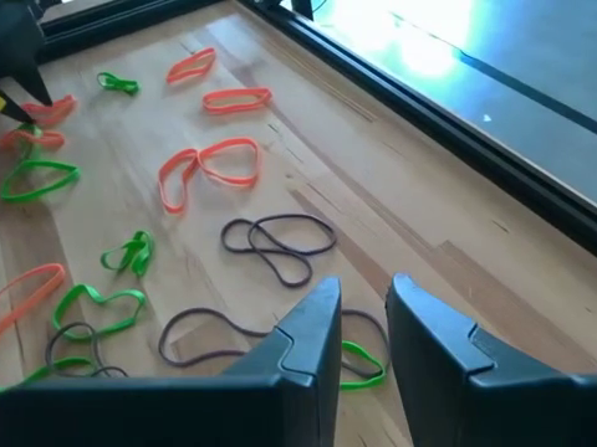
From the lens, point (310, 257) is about 11.8 inches away.
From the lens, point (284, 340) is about 2.7 inches away.
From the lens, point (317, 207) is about 13.0 inches away.
